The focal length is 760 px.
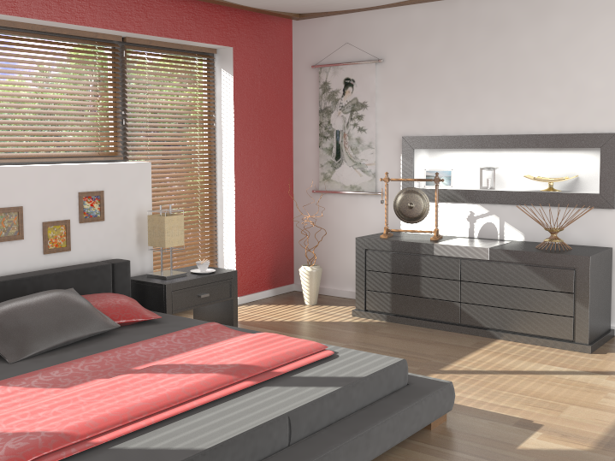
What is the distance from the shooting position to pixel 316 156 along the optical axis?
21.7 ft

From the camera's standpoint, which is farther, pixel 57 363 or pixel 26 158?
pixel 26 158

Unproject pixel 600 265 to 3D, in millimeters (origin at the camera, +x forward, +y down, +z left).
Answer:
(4994, 221, -1866)

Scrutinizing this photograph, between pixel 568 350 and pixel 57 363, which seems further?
pixel 568 350

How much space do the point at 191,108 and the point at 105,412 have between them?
363 centimetres

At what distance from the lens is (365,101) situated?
20.5ft

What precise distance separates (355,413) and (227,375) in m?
0.56

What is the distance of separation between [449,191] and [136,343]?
307cm

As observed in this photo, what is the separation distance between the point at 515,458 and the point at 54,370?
198 centimetres

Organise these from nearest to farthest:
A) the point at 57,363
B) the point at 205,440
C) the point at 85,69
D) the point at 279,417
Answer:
1. the point at 205,440
2. the point at 279,417
3. the point at 57,363
4. the point at 85,69

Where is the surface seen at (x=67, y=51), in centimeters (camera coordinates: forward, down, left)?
(502, -121, 163)

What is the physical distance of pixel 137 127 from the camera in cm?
557

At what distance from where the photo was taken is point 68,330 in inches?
148

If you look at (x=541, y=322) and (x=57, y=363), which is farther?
(x=541, y=322)

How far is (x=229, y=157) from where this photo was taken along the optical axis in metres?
6.15

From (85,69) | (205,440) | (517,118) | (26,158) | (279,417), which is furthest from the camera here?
(517,118)

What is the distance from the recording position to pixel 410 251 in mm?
5539

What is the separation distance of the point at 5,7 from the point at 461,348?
139 inches

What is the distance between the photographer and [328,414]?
3075 millimetres

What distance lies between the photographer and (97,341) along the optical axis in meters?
3.87

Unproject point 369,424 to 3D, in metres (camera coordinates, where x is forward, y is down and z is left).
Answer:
(3.09, 0.78, -0.24)

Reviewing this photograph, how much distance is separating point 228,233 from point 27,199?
6.74 feet

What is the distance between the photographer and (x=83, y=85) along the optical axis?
203 inches
